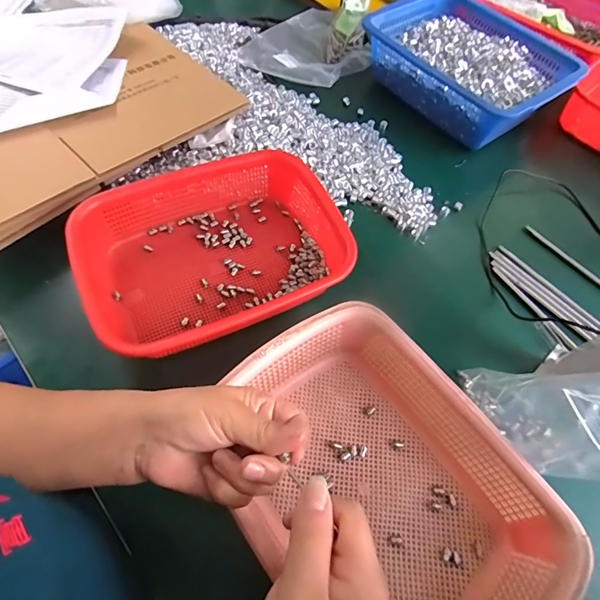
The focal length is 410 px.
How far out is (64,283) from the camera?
0.500 metres

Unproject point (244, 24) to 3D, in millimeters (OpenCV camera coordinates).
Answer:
(-109, -535, 780)

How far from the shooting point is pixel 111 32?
2.064 feet

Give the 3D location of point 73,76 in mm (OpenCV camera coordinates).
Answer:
(-334, -330, 586)

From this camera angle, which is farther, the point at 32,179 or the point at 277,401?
the point at 32,179

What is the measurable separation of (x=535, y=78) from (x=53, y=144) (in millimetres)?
736

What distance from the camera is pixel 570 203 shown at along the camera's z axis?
0.622m

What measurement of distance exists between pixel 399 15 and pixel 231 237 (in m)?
0.519

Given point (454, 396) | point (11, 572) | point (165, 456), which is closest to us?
point (11, 572)

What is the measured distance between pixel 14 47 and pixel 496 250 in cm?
79.1

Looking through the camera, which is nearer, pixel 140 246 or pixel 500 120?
pixel 140 246

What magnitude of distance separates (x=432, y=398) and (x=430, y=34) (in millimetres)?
649

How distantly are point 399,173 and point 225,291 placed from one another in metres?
0.333

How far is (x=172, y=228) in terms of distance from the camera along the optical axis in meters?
0.521

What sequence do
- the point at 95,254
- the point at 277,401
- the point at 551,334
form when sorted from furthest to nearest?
the point at 551,334 → the point at 95,254 → the point at 277,401

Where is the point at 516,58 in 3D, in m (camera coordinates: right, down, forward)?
(0.361, -0.403, 0.680)

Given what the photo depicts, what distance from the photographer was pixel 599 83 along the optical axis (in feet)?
2.583

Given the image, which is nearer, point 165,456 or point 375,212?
point 165,456

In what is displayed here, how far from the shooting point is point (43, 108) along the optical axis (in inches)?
21.03

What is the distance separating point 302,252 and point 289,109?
0.934ft

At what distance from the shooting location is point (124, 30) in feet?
2.128

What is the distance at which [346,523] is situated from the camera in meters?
0.241

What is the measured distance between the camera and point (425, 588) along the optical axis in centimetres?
36.0
